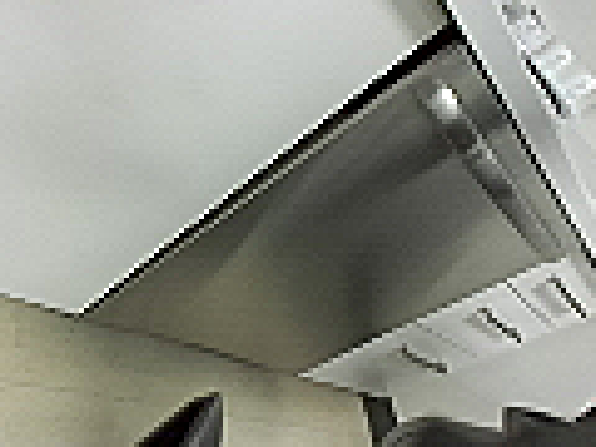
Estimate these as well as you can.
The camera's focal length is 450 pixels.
Q1. Where in the image can you see a long bar handle? (Use "can't see it" if it's out of view.)
A1. (494, 166)

Q2. Say how far the surface at (166, 126) is from the surface at (320, 156).
A2. 191 millimeters

